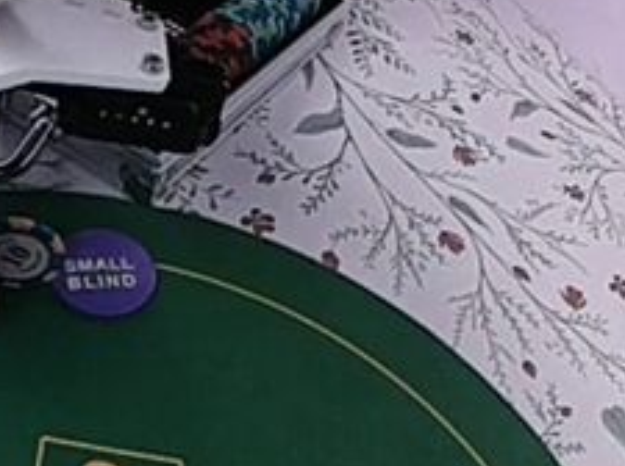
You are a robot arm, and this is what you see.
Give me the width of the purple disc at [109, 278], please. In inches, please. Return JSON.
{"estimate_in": 1.6}
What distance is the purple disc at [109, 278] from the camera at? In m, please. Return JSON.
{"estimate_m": 0.404}
